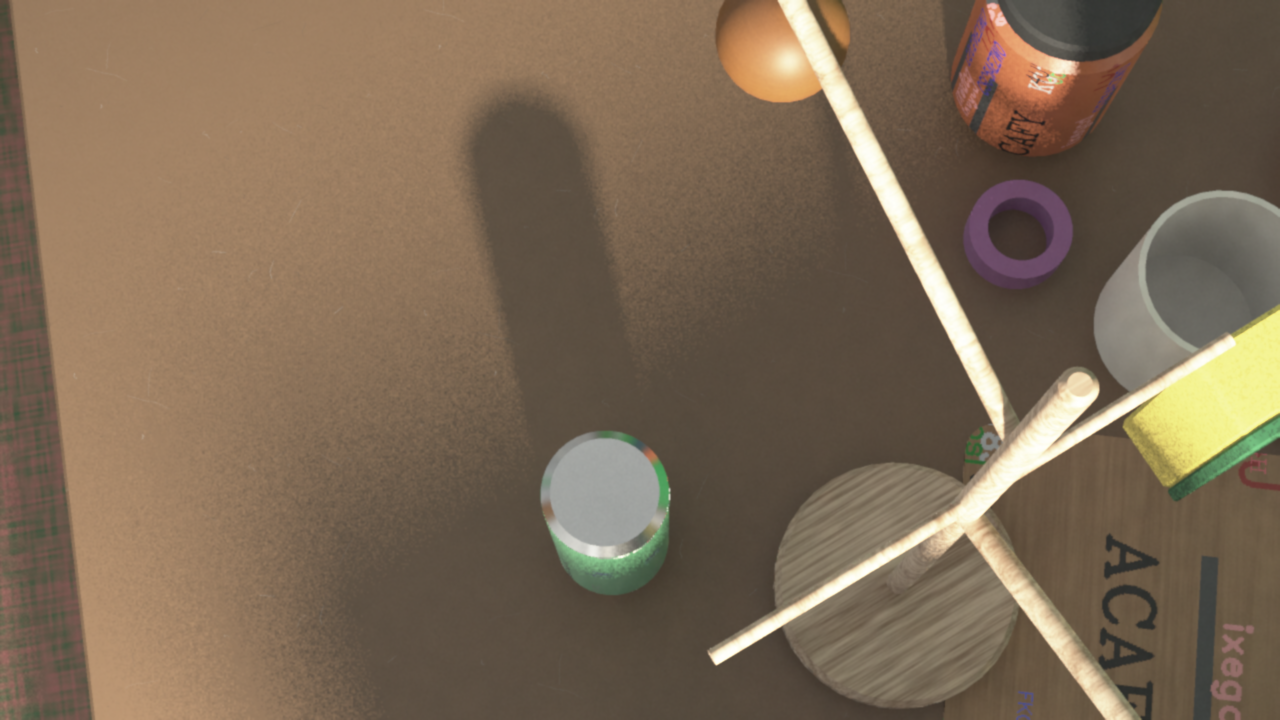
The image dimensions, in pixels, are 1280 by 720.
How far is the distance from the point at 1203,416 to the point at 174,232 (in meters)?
0.517

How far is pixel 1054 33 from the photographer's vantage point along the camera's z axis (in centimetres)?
84.8

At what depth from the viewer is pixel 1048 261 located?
0.942 m

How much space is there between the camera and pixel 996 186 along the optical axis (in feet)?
3.120

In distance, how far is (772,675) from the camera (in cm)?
91.5

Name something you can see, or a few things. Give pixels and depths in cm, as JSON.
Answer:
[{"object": "can", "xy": [607, 511], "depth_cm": 79.9}]

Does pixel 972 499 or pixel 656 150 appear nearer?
pixel 972 499

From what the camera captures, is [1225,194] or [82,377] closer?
[1225,194]

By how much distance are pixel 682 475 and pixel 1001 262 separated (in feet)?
0.606

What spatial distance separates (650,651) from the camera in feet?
3.013

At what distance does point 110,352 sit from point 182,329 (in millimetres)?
36

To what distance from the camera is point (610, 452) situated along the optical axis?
0.805 metres

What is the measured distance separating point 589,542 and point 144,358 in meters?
0.283

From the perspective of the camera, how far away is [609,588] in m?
0.896

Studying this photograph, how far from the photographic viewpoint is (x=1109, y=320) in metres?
0.921

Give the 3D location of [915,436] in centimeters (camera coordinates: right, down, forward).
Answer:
(13.3, 3.7, 94.1)

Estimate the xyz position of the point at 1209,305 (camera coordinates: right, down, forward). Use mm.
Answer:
(277, -26, 951)

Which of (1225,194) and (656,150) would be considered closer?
(1225,194)
